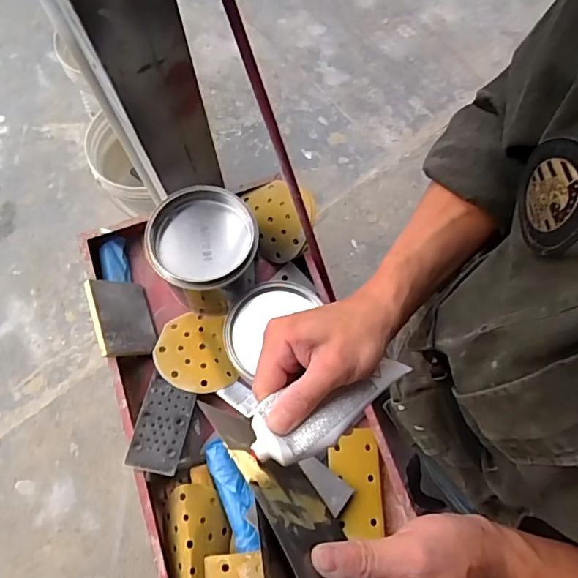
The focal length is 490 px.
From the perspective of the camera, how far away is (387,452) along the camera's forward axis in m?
0.659

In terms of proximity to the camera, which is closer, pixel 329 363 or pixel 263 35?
pixel 329 363

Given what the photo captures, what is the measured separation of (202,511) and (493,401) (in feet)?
1.579

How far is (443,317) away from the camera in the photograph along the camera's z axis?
36.9 centimetres

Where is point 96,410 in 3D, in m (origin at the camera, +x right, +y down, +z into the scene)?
(-0.536, 0.337, 1.358)

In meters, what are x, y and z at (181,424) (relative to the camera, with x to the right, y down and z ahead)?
(-0.150, 0.190, 0.684)

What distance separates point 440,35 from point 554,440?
1.792m

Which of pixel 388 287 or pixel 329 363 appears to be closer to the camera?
pixel 329 363

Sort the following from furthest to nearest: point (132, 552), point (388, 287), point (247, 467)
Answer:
1. point (132, 552)
2. point (388, 287)
3. point (247, 467)

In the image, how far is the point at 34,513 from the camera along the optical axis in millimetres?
1303

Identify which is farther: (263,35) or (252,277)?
(263,35)

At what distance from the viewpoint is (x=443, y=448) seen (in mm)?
483

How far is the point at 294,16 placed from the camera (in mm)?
1750

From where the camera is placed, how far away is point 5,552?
1265 millimetres

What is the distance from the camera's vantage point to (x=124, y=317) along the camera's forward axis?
72.9cm

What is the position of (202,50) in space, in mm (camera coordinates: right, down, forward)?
(-307, -845, 1728)

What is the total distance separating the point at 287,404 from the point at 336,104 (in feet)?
5.066

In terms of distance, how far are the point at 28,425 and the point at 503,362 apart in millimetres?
1402

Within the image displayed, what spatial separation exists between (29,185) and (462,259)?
1586mm

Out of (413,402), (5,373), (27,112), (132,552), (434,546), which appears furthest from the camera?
(27,112)

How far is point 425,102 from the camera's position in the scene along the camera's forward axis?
1670 mm

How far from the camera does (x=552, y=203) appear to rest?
291 mm

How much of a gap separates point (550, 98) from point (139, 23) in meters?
0.386
